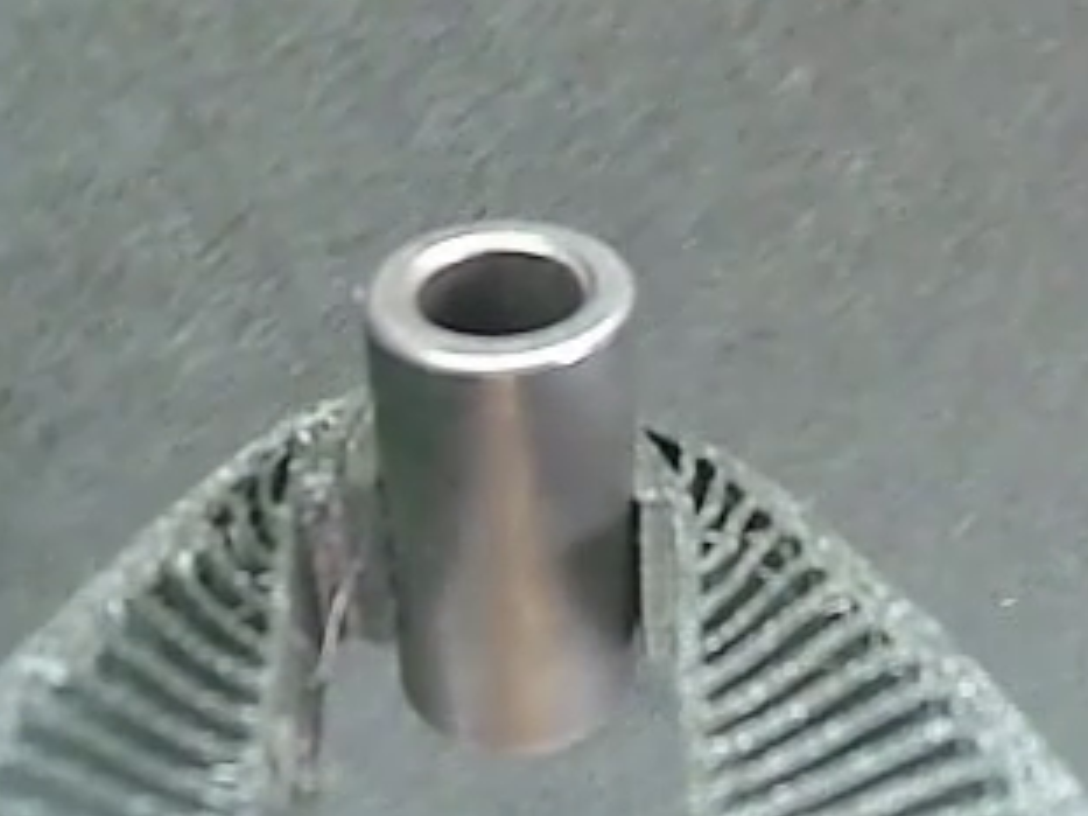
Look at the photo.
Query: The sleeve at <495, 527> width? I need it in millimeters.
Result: 18 millimeters
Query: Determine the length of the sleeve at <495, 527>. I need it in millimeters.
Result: 40 millimeters
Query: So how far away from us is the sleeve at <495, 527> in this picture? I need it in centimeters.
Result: 11.2 centimeters
